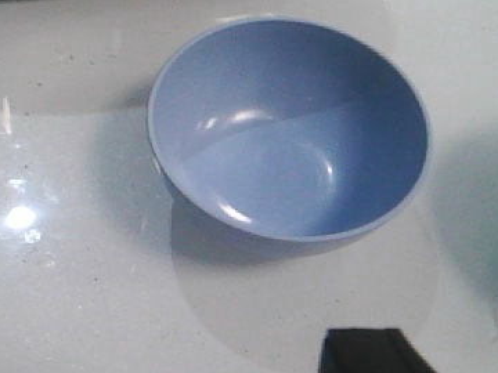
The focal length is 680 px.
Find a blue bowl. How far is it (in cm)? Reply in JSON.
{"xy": [289, 131], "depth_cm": 37.8}
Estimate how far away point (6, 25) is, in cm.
42.5
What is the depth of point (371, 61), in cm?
34.6
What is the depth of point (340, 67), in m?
0.359
